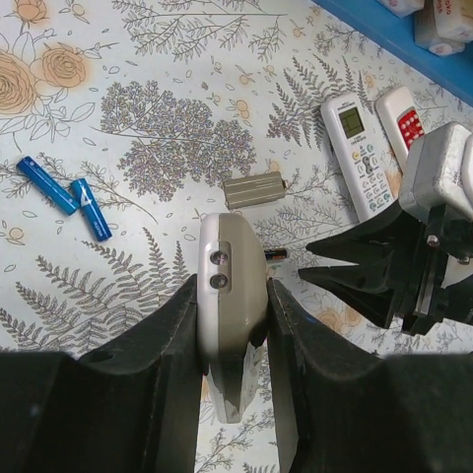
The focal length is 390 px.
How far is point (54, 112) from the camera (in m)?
0.251
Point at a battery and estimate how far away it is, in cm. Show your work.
Location: (81, 189)
Opposite edges: (76, 180), (106, 239)
Size in the image = √((106 - 76)² + (239 - 180)²) = 66 px
Physical size ≈ 4.2 cm
Distance from the camera = focal length · physical size / size in the image = 390 · 4.2 / 66 = 24.8 cm
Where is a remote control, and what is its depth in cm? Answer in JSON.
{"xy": [350, 130], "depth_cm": 37.7}
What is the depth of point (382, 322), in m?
0.289
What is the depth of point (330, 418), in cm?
5.3
